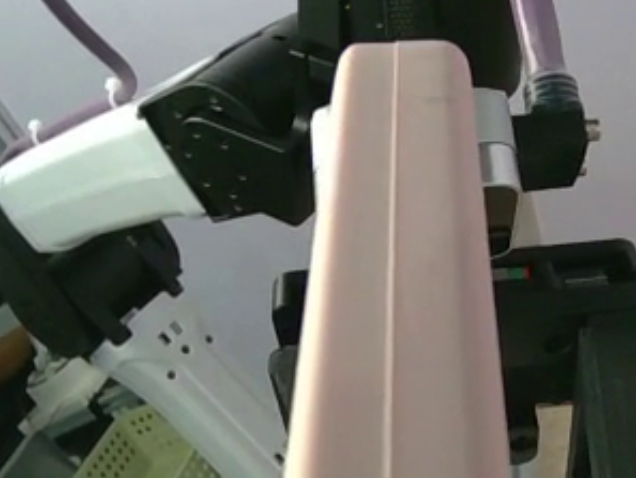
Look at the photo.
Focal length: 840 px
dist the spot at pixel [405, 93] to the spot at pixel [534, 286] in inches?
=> 4.3 inches or so.
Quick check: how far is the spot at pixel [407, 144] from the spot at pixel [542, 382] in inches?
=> Around 5.5 inches.
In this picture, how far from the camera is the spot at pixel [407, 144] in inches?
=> Close to 4.4 inches.
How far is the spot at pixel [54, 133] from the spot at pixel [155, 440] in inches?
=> They're about 28.3 inches apart.
